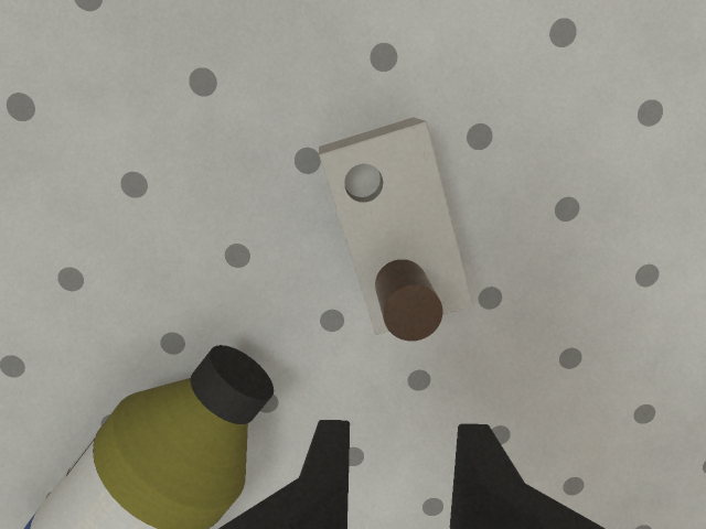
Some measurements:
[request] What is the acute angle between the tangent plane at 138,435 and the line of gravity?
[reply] 36°.
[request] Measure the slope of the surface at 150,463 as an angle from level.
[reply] 39°.
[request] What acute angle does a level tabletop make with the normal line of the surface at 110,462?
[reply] 46°.
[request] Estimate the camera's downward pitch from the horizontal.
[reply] 73°.
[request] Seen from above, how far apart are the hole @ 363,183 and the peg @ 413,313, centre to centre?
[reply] 4.1 cm.
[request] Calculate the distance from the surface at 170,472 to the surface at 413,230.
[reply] 12.3 cm.
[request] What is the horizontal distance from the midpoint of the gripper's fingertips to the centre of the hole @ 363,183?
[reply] 3.6 cm.
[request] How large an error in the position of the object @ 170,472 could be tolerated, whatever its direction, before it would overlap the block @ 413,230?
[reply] 4.7 cm.
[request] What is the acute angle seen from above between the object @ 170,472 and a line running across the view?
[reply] 52°.
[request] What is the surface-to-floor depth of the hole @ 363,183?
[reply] 1.1 cm.
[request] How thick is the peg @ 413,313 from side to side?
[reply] 2.0 cm.
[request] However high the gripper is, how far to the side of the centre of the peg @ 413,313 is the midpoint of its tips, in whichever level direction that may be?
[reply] 1.6 cm.
